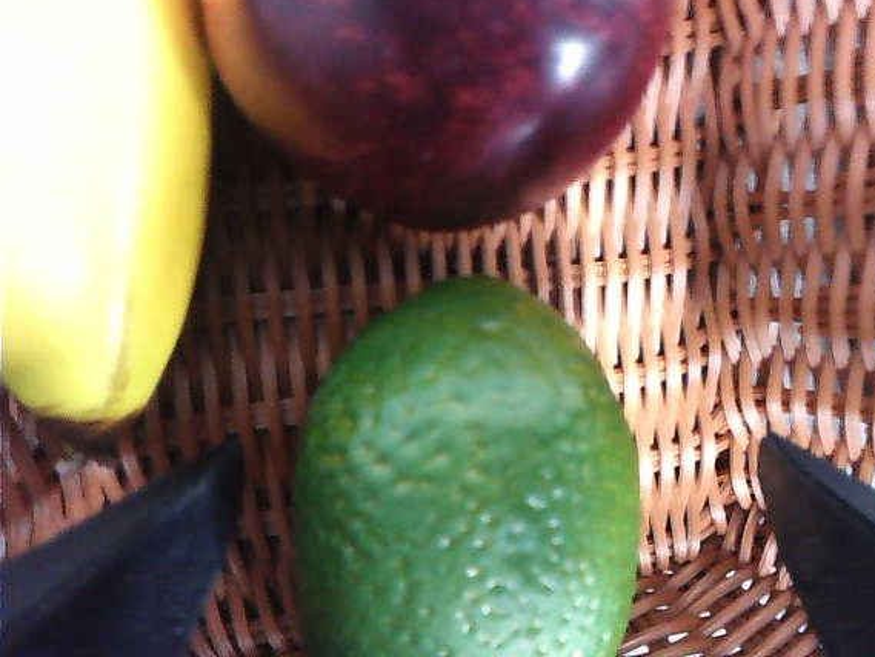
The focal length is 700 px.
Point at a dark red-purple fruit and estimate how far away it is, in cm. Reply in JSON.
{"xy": [446, 57], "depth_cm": 8.3}
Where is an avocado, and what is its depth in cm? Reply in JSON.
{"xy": [469, 480], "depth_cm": 9.8}
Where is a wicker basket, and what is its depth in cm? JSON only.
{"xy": [800, 226], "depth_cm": 13.6}
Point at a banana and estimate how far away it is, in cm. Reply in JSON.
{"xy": [93, 150], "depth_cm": 9.4}
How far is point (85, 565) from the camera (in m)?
0.083
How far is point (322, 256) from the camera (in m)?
0.142
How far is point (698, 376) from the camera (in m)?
0.160
